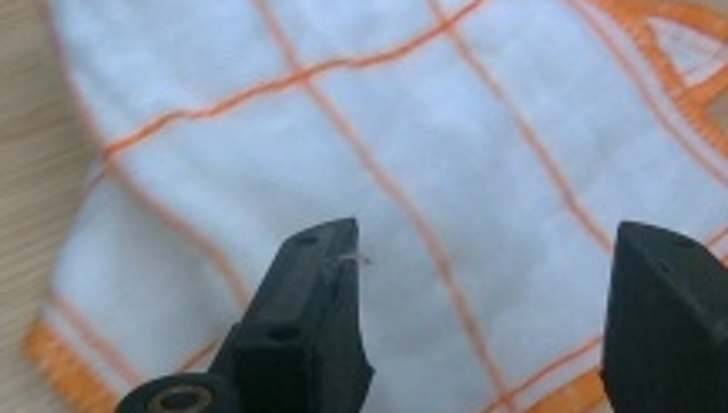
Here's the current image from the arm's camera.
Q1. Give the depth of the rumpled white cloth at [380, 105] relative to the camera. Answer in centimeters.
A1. 16.3 cm

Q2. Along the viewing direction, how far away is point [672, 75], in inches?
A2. 7.3 in

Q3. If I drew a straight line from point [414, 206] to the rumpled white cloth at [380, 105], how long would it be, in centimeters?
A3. 2.5 cm

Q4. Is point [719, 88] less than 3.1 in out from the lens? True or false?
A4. false

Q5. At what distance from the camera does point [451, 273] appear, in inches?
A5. 6.0 in

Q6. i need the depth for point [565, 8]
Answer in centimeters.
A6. 18.4 cm

